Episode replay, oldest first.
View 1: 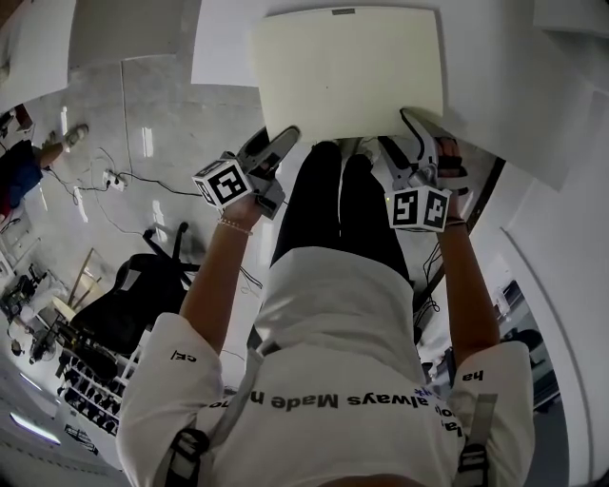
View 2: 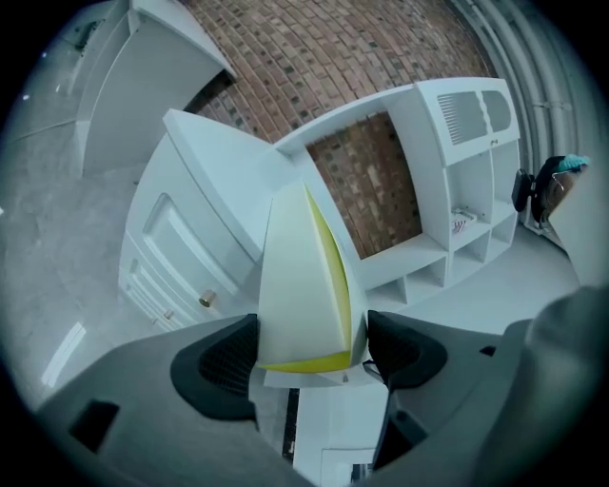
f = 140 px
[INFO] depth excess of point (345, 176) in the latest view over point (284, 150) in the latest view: 21.9 centimetres.
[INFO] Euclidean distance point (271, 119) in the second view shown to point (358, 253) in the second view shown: 89.4 centimetres.
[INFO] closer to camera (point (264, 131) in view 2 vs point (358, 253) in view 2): Point (264, 131) in view 2.
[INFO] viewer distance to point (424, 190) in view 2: 53.6 centimetres.
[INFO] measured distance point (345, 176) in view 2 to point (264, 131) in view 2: 46.1 centimetres.
